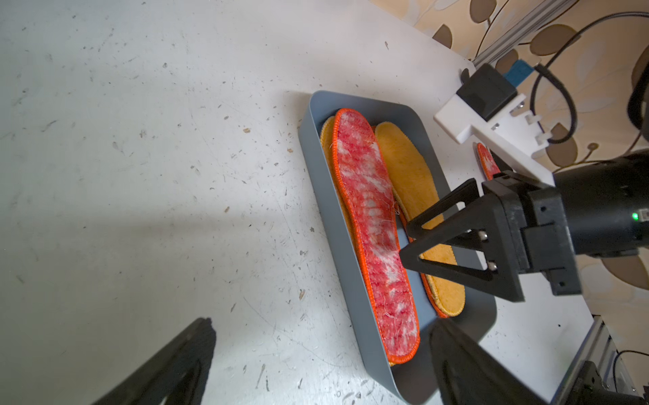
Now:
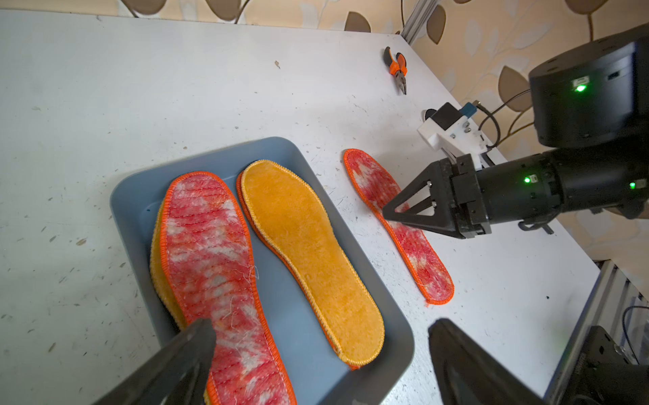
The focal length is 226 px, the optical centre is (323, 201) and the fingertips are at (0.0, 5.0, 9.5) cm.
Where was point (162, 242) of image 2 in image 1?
[334, 156]
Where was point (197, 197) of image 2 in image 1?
[355, 130]
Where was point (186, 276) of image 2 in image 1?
[352, 190]
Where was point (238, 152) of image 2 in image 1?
[375, 107]
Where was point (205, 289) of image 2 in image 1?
[363, 207]
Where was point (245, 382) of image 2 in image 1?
[389, 290]
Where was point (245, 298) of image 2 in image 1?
[389, 225]
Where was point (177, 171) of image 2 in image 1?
[341, 103]
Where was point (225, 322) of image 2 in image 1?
[376, 237]
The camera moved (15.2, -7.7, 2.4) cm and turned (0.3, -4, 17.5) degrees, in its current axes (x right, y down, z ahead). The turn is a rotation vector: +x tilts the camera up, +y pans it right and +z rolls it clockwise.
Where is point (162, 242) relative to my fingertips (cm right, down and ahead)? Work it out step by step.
Same point in image 1: (334, 156)
Lens distortion: small
Without the rotation = (334, 156) rotated by (-0.3, 4, -17.5) degrees = (336, 153)
Disparity in x = 336 - 162 = 174 px
Pixels from centre = 336 - 323 = 13 px
Depth = (focal length * move right - pixels from centre * move ahead) / disparity = (226 * 15.2 - 13 * 2.4) / 174 = (3435.2 - 31.2) / 174 = 3404 / 174 = 19.6 cm
Right of the camera ≈ -14.0 cm
Down from the camera ≈ 3.3 cm
From the fingertips = (right, down, depth) - fingertips = (-14.0, 3.3, 19.6) - (0.0, 5.0, 9.5) = (-14.0, -1.7, 10.1) cm
Between the fingers? no
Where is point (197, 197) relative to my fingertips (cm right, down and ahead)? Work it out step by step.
Same point in image 1: (355, 130)
Lens distortion: small
Without the rotation = (355, 130) rotated by (-0.3, 4, -17.5) degrees = (348, 122)
Disparity in x = 348 - 197 = 151 px
Pixels from centre = 348 - 323 = 25 px
Depth = (focal length * move right - pixels from centre * move ahead) / disparity = (226 * 15.2 - 25 * 2.4) / 151 = (3435.2 - 60) / 151 = 3375.2 / 151 = 22.4 cm
Right of the camera = (x - centre x) * depth / focal length = (197 - 323) * 22.4 / 226 = -12.5 cm
Down from the camera = (y - centre y) * depth / focal length = (197 - 201) * 22.4 / 226 = -0.4 cm
From the fingertips = (right, down, depth) - fingertips = (-12.5, -0.4, 22.4) - (0.0, 5.0, 9.5) = (-12.5, -5.4, 12.9) cm
Between the fingers? no
